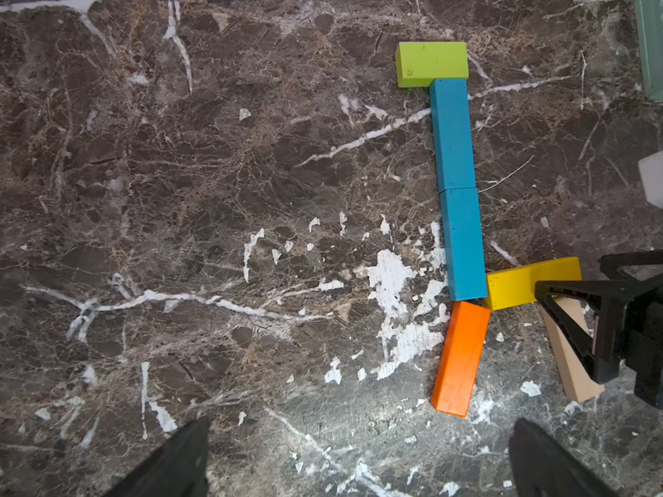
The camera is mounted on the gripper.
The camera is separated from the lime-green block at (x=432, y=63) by 269 mm.
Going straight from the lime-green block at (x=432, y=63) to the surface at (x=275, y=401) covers 298 mm.
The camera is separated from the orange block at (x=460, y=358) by 257 mm.
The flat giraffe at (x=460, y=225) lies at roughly 263 mm from the camera.
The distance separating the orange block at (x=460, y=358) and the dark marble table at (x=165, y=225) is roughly 264 mm.
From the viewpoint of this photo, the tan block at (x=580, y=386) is 262 mm away.
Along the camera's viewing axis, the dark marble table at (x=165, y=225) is 265 mm out.
